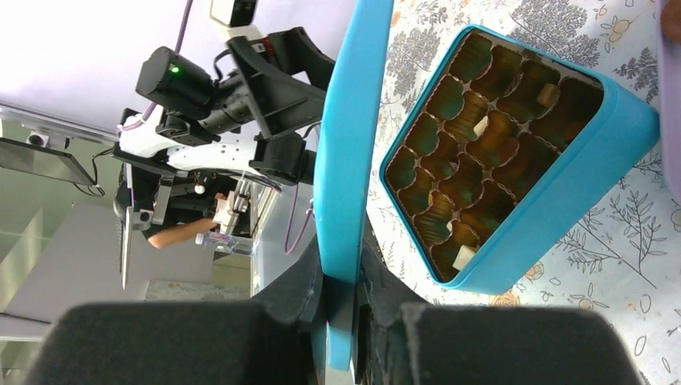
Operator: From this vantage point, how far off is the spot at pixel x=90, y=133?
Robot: It's roughly 82.5 cm from the lens.
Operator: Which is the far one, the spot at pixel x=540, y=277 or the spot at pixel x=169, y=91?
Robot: The spot at pixel x=169, y=91 is deeper.
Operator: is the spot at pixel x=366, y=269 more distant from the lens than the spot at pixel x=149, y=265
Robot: nope
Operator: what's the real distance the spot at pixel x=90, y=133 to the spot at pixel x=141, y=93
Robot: 59.2 cm or so.
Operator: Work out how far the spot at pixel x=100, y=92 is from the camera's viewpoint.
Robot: 78.0 cm from the camera.
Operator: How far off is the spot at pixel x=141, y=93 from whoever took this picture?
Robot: The depth is 37.8 cm.
